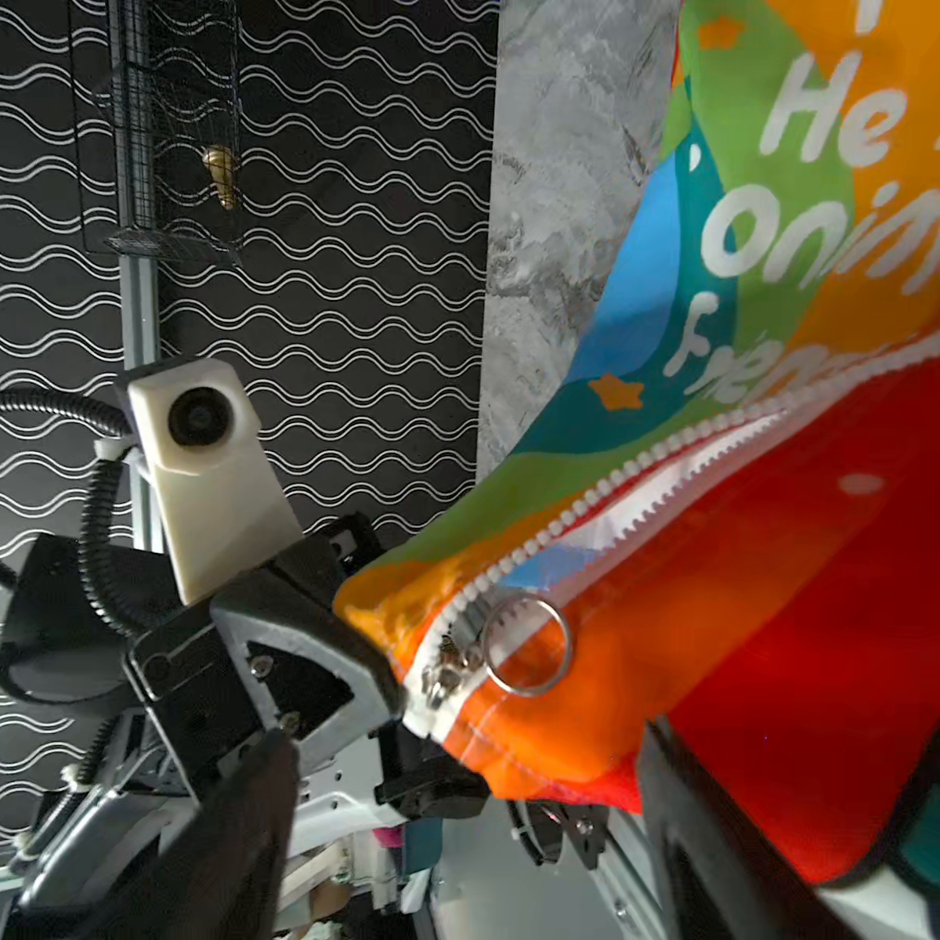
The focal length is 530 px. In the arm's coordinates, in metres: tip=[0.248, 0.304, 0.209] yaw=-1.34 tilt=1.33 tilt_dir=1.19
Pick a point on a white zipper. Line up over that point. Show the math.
White zipper: at (637, 464)
Where the gripper would land: (728, 718)
Error right in the image ~ -0.013 m
Error up in the image ~ 0.052 m
Image right, in the arm's axes = (cos(yaw), sin(yaw)) = (cos(-1.34), sin(-1.34)) = (0.229, -0.973)
Image up, in the arm's axes = (-sin(yaw), cos(yaw)) = (0.973, 0.229)
Move = error right * image right + error up * image up = -0.013 * (0.229, -0.973) + 0.052 * (0.973, 0.229) = (0.048, 0.025) m
Goal = tip + move = (0.248, 0.304) + (0.048, 0.025) = (0.296, 0.329) m
Length of the move = sqrt(0.048**2 + 0.025**2) = 0.054 m
Already lined up (within 0.02 m)? 0.054 >= 0.02, so no
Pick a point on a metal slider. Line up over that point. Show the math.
Metal slider: at (449, 663)
Where the gripper would land: (728, 718)
Error right in the image ~ -0.030 m
Error up in the image ~ 0.008 m
Image right, in the arm's axes = (cos(yaw), sin(yaw)) = (cos(-1.34), sin(-1.34)) = (0.229, -0.973)
Image up, in the arm's axes = (-sin(yaw), cos(yaw)) = (0.973, 0.229)
Move = error right * image right + error up * image up = -0.030 * (0.229, -0.973) + 0.008 * (0.973, 0.229) = (0.001, 0.031) m
Goal = tip + move = (0.248, 0.304) + (0.001, 0.031) = (0.249, 0.335) m
Length of the move = sqrt(0.001**2 + 0.031**2) = 0.031 m
Already lined up (within 0.02 m)? 0.031 >= 0.02, so no
